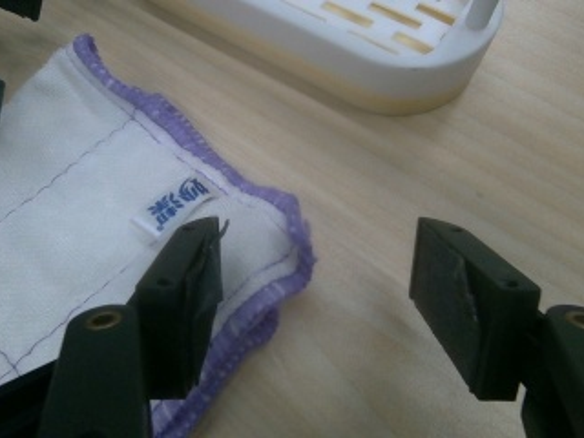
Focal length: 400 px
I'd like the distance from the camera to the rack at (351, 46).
Approx. 134 mm.
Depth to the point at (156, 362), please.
Approx. 68 mm.
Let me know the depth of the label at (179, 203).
Approx. 133 mm.
